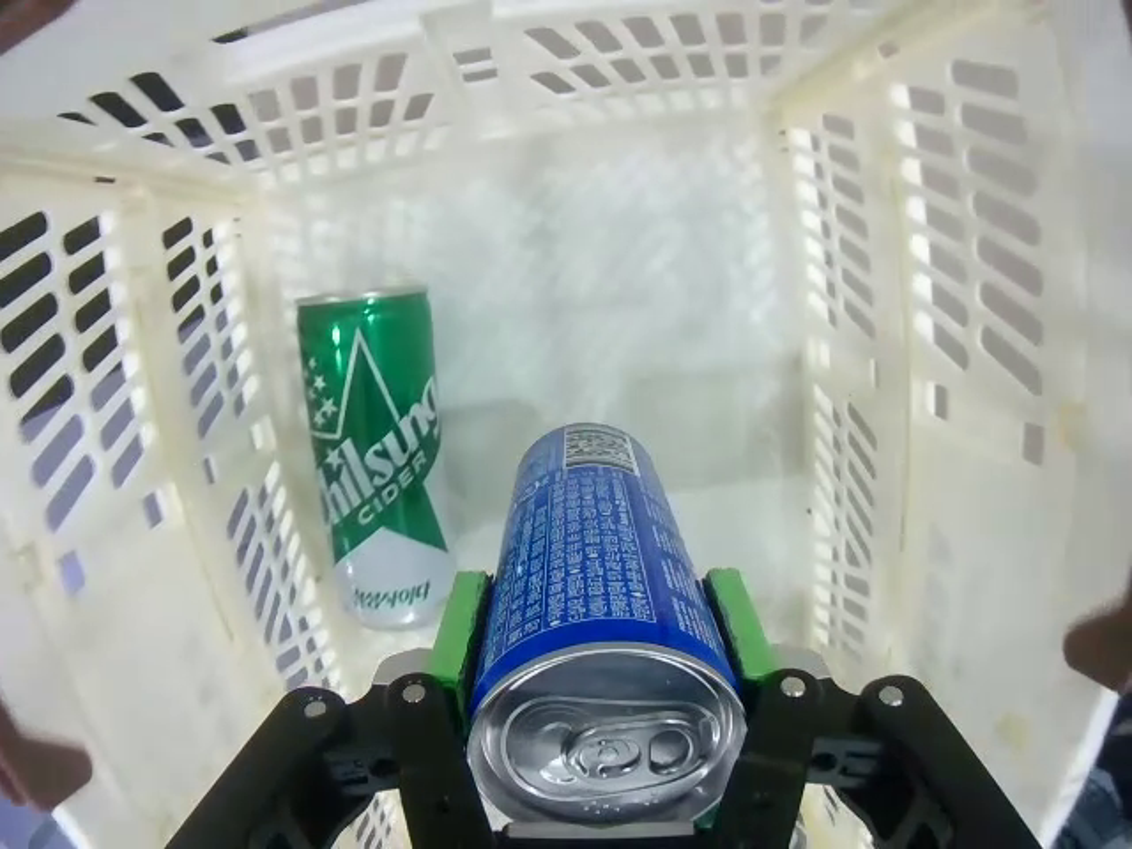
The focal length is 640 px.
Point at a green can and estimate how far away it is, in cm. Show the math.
Location: (375, 451)
Edges: (316, 466), (438, 455)
Size in the image = √((438 - 316)² + (466 - 455)²) = 122 px
True size ≈ 4.7 cm
Depth = focal length · true size / size in the image = 640 · 4.7 / 122 = 24.7 cm
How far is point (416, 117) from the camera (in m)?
0.190
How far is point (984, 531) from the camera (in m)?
0.144
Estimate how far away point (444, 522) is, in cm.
25.3
